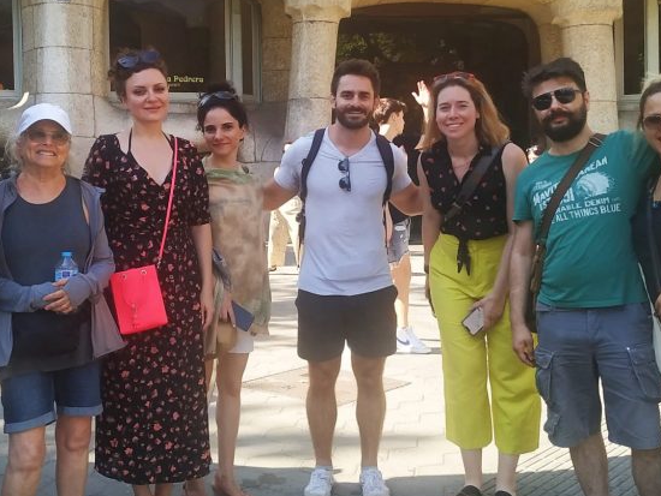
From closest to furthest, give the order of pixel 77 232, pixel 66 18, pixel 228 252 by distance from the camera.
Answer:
1. pixel 77 232
2. pixel 228 252
3. pixel 66 18

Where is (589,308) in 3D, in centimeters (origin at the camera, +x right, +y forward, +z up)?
(97, 315, -22)

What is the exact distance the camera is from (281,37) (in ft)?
46.4

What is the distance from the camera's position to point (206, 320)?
3.48 metres

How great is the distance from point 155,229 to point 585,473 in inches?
76.4

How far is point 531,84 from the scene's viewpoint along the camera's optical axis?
131 inches

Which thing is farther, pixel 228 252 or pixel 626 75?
pixel 626 75

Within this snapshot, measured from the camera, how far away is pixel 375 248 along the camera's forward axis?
3.77m

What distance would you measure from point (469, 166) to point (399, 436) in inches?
69.0

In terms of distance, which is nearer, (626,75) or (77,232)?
(77,232)

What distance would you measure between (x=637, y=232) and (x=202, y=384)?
1.82 meters

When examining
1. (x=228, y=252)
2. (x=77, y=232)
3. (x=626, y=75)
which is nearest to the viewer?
(x=77, y=232)

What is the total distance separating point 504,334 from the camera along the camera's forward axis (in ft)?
12.0

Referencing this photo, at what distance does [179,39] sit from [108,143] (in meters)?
11.2

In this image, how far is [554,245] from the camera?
127 inches

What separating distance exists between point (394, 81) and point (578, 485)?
44.3 ft

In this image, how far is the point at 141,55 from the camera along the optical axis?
10.7 feet

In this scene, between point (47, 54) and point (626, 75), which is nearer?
point (47, 54)

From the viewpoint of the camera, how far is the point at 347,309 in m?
3.74

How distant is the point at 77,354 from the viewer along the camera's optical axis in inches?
120

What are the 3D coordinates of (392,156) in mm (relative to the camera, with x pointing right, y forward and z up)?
(284, 3812, 424)

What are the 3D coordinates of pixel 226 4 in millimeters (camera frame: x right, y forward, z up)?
(-1788, 13920, 4195)

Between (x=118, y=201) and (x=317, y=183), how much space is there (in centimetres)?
93
